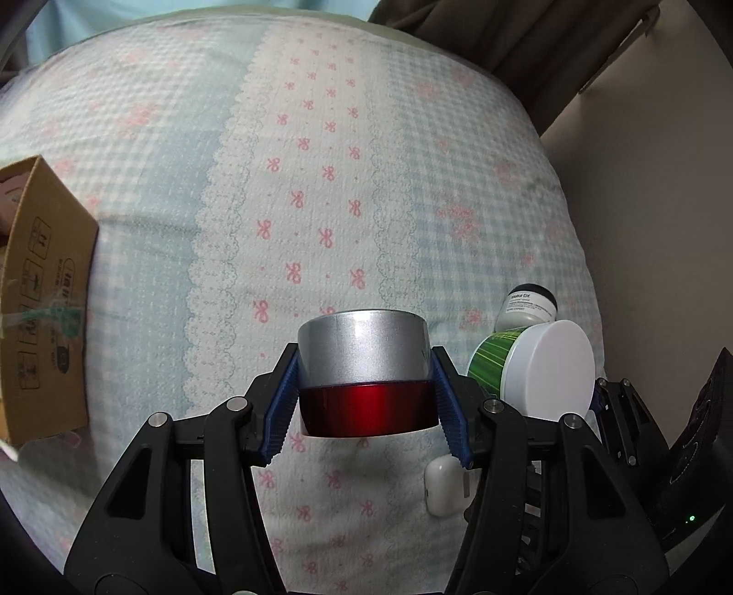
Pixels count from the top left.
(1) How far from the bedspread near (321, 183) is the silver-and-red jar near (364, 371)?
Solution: 179 millimetres
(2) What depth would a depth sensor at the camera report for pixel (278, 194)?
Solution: 208 millimetres
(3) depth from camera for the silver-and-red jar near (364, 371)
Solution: 84 millimetres
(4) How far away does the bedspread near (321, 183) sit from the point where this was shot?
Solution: 222 millimetres
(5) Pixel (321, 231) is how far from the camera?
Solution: 211 millimetres
